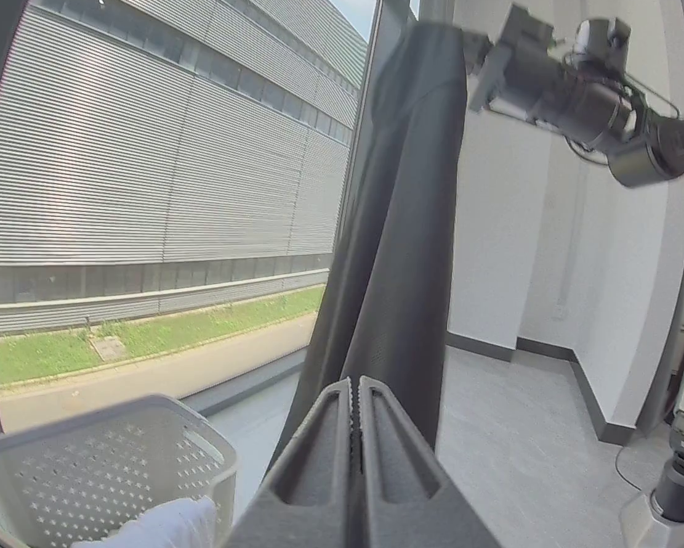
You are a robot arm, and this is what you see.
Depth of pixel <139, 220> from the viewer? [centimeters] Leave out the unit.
69.1
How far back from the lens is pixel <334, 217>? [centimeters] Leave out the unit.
137.6
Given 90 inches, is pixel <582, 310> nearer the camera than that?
Yes
